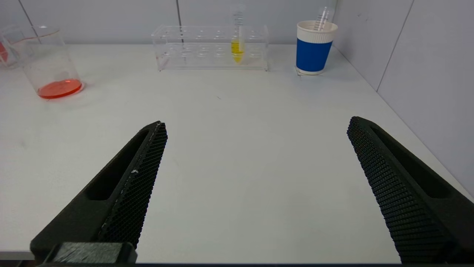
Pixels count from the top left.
the blue-banded paper cup grasp width ... 6 centimeters
the blue-banded paper cup camera range ... 45 centimeters
the blue-banded paper cup long side ... 9 centimeters
